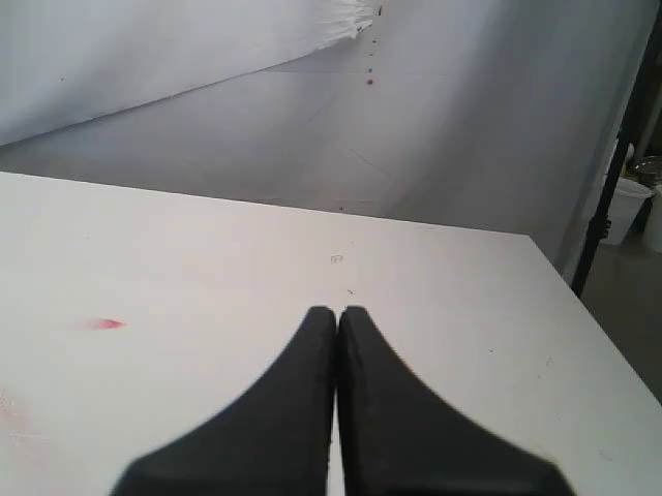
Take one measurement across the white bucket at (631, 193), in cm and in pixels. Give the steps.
Actual size ≈ 32.5 cm
Opposite edges: (617, 244), (636, 181)
Size in the image = sqrt((636 - 617)^2 + (244 - 181)^2) = 66 px
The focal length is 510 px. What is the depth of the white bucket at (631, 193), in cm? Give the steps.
Distance = focal length * actual size / size in the image = 510 * 32.5 / 66 = 251.1 cm
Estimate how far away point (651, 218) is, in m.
2.61
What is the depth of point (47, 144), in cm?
96.6
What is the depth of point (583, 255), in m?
1.05
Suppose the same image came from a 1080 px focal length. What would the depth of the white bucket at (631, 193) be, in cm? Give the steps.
Distance = focal length * actual size / size in the image = 1080 * 32.5 / 66 = 531.8 cm
